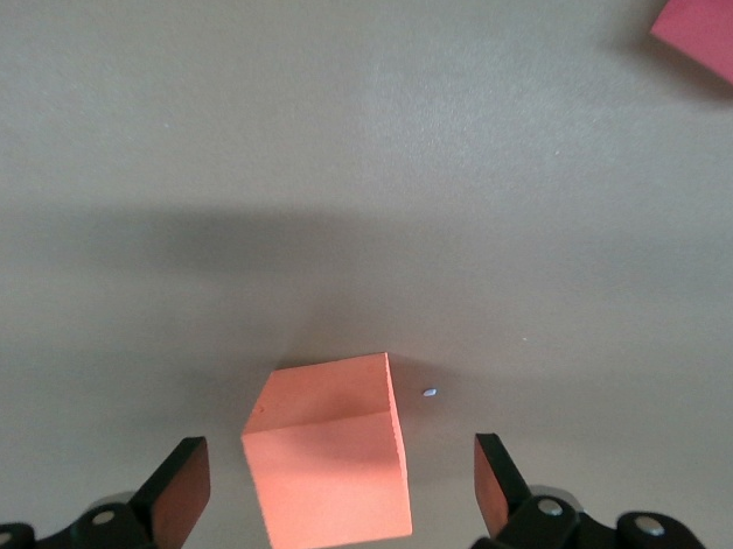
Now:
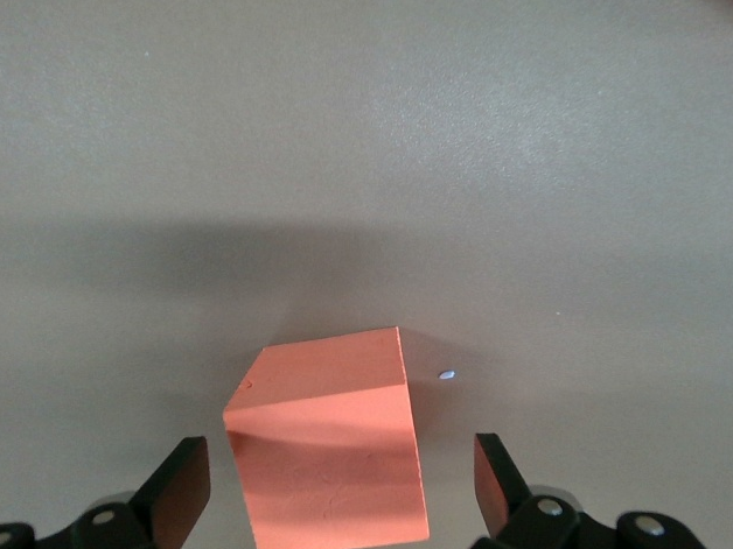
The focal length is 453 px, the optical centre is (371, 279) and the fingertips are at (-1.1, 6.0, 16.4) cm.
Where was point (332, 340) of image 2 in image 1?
[330, 365]
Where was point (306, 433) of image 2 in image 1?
[309, 451]
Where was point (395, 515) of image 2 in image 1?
[383, 515]
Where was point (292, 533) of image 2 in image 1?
[299, 531]
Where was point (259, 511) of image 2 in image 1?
[272, 513]
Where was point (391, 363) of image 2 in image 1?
[380, 389]
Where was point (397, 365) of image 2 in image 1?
[384, 392]
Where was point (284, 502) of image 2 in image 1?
[292, 507]
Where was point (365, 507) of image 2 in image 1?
[359, 509]
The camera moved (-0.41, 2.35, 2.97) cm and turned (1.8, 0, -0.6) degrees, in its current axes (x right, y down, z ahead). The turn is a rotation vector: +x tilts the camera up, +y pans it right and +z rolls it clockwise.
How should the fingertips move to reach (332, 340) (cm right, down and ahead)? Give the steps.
In image 1: (330, 365)
Lens distortion: small
Without the rotation = (330, 365) rotated by (-1.8, 0, 0.6) degrees = (329, 379)
Disparity in y = 379 - 340 = 39 px
Pixels from centre = 379 - 279 = 100 px
Depth = (focal length * move down - pixels from centre * move ahead) / disparity = (453 * 2.35 - 100 * 2.97) / 39 = (1064.55 - 297) / 39 = 767.55 / 39 = 19.7 cm
Right of the camera = (x - centre x) * depth / focal length = (332 - 371) * 19.7 / 453 = -1.7 cm
Down from the camera = (y - centre y) * depth / focal length = (340 - 279) * 19.7 / 453 = 2.7 cm
Offset = (right, down, depth) - fingertips = (-1.7, 2.7, 19.7) - (-1.1, 6.0, 16.4) = (-0.6, -3.3, 3.3) cm
Between the fingers? no
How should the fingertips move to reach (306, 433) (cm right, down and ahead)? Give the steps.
In image 1: (309, 451)
Lens distortion: small
Without the rotation = (309, 451) rotated by (-1.8, 0, 0.6) degrees = (306, 467)
Disparity in y = 467 - 433 = 34 px
Pixels from centre = 467 - 279 = 188 px
Depth = (focal length * move down - pixels from centre * move ahead) / disparity = (453 * 2.35 - 188 * 2.97) / 34 = (1064.55 - 558.36) / 34 = 506.19 / 34 = 14.9 cm
Right of the camera = (x - centre x) * depth / focal length = (306 - 371) * 14.9 / 453 = -2.1 cm
Down from the camera = (y - centre y) * depth / focal length = (433 - 279) * 14.9 / 453 = 5.1 cm
Offset = (right, down, depth) - fingertips = (-2.1, 5.1, 14.9) - (-1.1, 6.0, 16.4) = (-1.0, -0.9, -1.5) cm
Between the fingers? maybe
